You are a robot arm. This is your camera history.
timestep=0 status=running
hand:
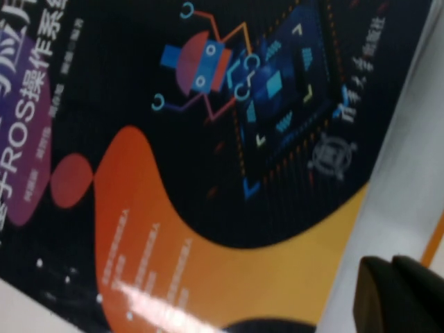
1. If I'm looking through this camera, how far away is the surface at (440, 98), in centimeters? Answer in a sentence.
The depth is 14.7 cm.
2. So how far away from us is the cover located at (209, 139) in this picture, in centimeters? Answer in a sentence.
It's about 19.1 cm away.
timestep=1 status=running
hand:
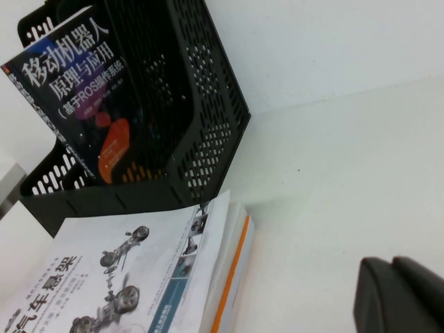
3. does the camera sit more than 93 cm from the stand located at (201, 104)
No.
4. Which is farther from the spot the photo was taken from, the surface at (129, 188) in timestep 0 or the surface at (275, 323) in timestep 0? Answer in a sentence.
The more distant is the surface at (129, 188) in timestep 0.
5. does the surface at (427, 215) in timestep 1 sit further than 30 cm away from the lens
Yes.
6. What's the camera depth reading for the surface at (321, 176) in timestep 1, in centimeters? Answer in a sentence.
The surface at (321, 176) in timestep 1 sits about 50.8 cm away.
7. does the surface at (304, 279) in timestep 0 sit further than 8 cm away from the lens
Yes.
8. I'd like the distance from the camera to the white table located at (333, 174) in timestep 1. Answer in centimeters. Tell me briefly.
50.3 cm from the camera.
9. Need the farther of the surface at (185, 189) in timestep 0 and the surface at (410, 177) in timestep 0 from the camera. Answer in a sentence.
The surface at (185, 189) in timestep 0 is more distant.
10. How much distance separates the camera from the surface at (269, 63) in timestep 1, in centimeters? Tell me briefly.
Approximately 62.7 cm.
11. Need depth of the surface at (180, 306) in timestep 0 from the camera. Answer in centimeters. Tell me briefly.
19.2 cm or so.
